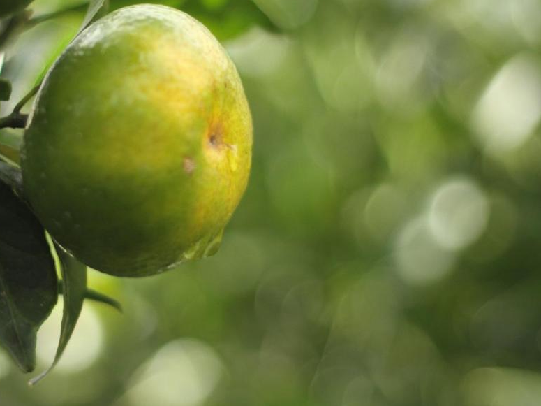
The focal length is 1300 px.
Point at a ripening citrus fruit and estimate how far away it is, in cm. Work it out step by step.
Position in the image: (137, 142)
Endpoints: (116, 274), (162, 8)
Span in pixels = √((162 - 116)² + (274 - 8)²) = 270 px
Physical span ≈ 6.0 cm
Depth = focal length × physical span / span in pixels = 1300 × 6.0 / 270 = 28.9 cm
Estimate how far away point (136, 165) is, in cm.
28.5
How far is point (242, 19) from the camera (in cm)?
41.2
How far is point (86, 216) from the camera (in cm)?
28.9
